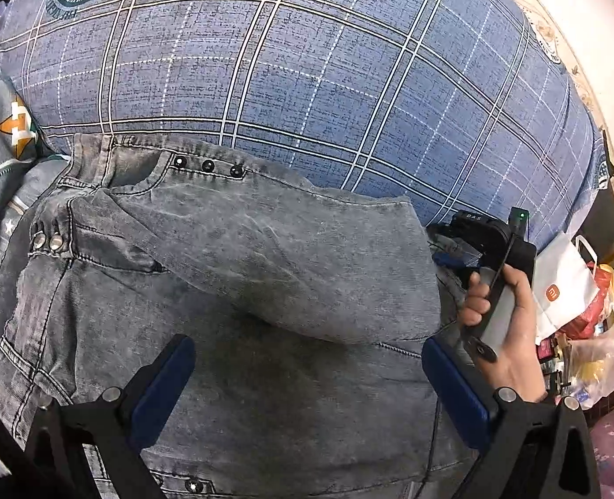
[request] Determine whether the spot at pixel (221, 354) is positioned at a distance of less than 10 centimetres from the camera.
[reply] No
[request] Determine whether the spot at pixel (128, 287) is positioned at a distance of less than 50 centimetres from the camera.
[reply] Yes
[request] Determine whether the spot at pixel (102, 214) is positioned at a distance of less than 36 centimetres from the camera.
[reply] Yes
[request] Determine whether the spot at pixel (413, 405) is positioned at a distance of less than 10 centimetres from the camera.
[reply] No
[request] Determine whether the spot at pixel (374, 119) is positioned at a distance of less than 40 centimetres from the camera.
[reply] Yes
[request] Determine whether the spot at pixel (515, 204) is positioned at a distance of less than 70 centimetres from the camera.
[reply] Yes
